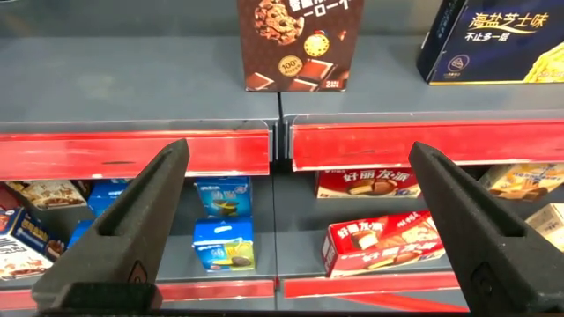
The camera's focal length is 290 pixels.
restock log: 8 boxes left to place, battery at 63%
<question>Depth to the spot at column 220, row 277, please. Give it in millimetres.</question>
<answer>It's 526 millimetres away.</answer>
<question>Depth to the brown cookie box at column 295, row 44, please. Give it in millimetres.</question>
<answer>Roughly 213 millimetres from the viewpoint.</answer>
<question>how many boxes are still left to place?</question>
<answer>8 boxes</answer>
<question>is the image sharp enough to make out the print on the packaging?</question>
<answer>Yes, mostly sharp</answer>
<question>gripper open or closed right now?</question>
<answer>Open</answer>
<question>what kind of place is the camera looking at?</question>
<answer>Grey store-style shelves with red edge strips, stocked with packaged snacks.</answer>
